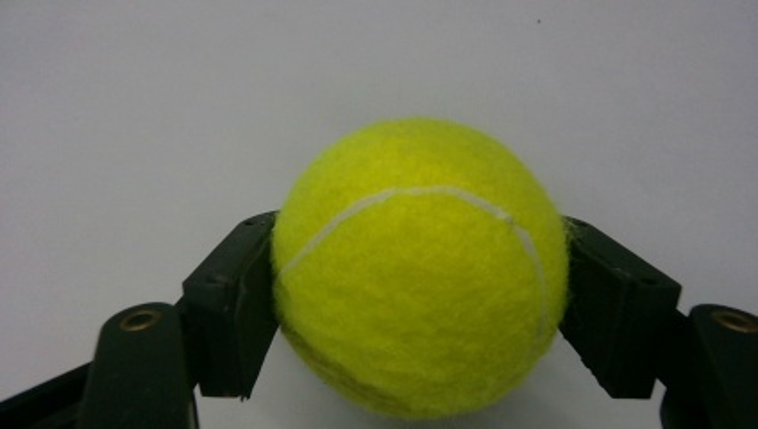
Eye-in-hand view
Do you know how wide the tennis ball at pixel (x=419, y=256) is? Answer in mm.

48 millimeters

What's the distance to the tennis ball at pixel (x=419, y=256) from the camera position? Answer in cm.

5.1 centimeters

